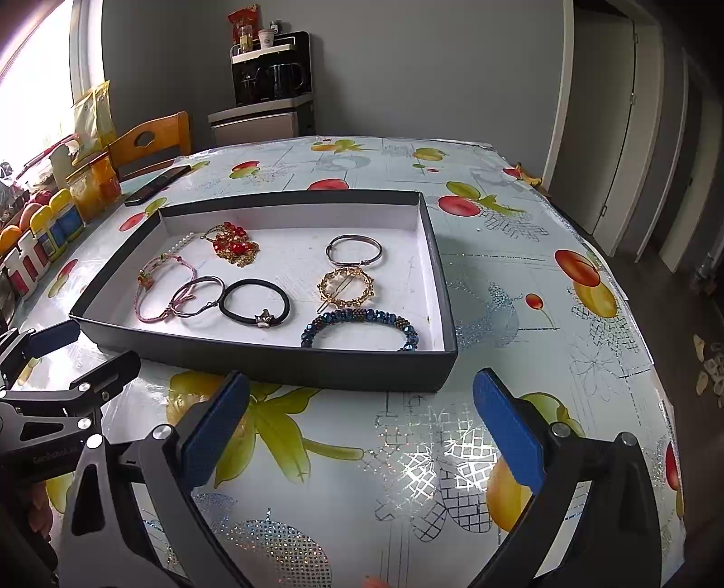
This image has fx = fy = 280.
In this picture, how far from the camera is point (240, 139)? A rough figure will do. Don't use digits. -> Nine hundred forty-two millimetres
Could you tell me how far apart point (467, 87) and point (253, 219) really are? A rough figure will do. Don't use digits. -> One thousand three hundred thirty-five millimetres
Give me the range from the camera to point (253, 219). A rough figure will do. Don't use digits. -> Two hundred fifty-nine millimetres
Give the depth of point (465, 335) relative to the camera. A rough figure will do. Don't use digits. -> One hundred seventy-four millimetres
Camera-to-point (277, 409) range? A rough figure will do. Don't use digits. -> One hundred forty-two millimetres
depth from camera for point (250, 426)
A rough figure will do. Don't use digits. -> One hundred thirty-three millimetres
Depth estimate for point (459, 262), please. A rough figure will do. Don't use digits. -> Two hundred twenty-seven millimetres
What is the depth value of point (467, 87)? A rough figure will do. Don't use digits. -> Nine hundred eighty-two millimetres
